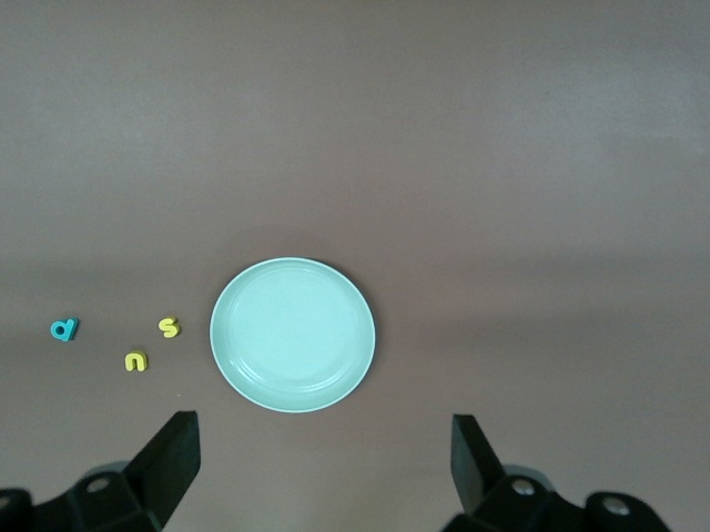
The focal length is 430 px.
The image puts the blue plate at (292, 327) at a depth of 53cm.
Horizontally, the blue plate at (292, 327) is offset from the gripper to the left.
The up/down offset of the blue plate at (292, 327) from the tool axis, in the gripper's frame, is 6cm down.
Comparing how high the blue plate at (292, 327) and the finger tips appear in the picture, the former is higher.
